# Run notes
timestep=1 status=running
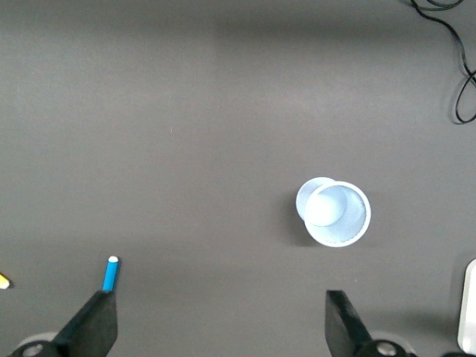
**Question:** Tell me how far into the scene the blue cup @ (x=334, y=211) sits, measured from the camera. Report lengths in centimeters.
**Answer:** 56.4

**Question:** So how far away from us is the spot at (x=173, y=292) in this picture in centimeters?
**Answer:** 60.0

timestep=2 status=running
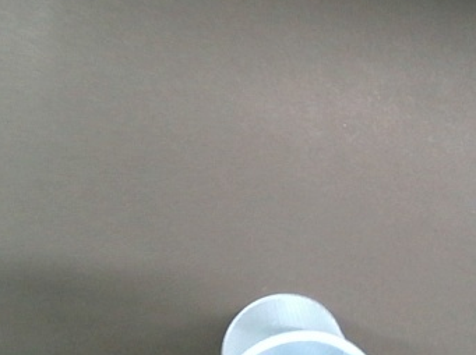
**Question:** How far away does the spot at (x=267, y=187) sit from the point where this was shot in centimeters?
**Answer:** 35.6

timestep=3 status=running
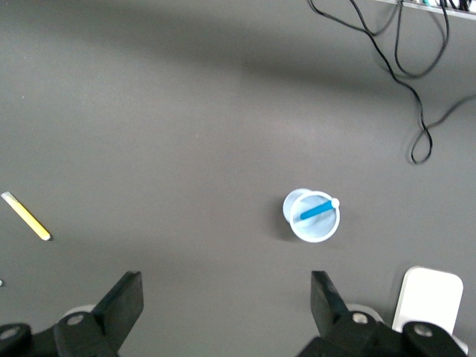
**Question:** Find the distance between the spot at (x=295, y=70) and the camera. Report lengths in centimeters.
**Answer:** 59.3

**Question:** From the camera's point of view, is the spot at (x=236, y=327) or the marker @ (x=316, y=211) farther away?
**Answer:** spot at (x=236, y=327)

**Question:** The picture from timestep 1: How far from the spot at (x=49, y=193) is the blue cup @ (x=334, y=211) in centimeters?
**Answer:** 46.6

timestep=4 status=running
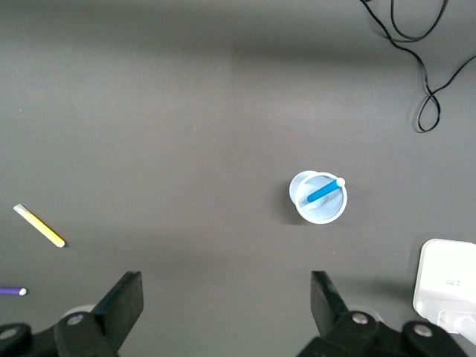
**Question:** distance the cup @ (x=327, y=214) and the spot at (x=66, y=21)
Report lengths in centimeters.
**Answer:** 64.4

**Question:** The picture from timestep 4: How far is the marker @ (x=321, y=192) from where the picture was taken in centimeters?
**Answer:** 51.4

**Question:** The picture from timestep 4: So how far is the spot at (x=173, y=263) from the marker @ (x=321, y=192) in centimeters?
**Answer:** 34.6

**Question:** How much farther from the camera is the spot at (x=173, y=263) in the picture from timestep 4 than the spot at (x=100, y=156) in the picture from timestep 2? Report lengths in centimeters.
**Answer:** 26.6

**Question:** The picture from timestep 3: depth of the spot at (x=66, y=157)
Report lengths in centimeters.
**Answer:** 60.5

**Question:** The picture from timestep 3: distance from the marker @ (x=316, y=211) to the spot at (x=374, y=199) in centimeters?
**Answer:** 16.7

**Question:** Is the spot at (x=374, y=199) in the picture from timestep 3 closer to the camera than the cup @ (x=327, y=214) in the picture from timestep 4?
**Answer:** No

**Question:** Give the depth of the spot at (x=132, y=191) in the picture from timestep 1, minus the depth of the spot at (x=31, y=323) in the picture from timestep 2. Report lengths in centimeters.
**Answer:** 22.6

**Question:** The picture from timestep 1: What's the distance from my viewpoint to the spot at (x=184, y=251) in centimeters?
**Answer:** 59.3

